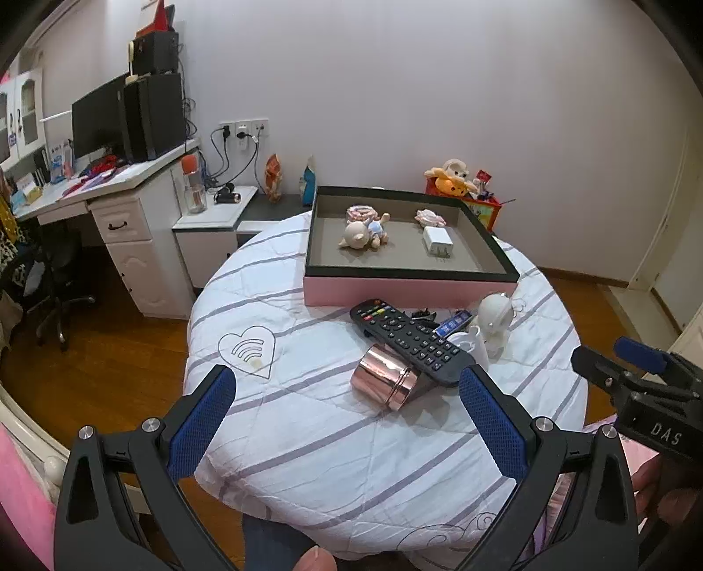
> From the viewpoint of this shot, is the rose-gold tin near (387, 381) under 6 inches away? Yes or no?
no
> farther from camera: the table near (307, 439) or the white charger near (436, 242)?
the white charger
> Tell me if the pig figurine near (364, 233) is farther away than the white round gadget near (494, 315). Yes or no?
yes
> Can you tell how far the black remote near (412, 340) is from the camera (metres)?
0.247 metres
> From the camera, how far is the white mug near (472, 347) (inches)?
9.2 inches
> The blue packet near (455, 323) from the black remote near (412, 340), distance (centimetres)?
8.2 centimetres
